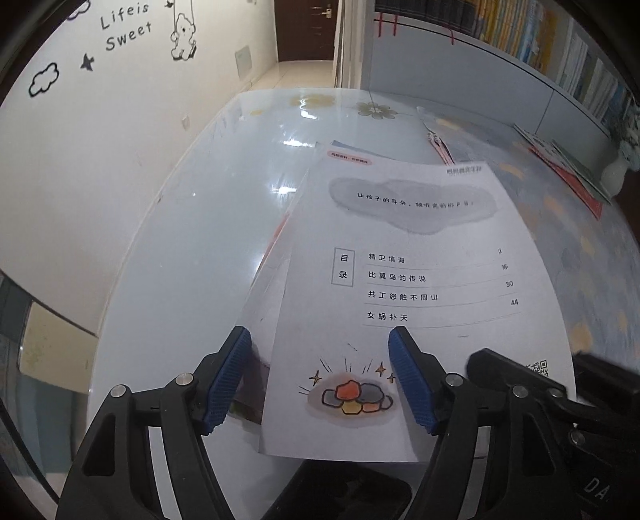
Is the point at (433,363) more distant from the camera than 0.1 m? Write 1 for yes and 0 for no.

0

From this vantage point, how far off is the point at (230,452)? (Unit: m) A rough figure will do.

0.12 m

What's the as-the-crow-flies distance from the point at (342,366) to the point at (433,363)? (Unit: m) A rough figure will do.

0.04 m

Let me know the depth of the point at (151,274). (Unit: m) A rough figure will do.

0.18 m

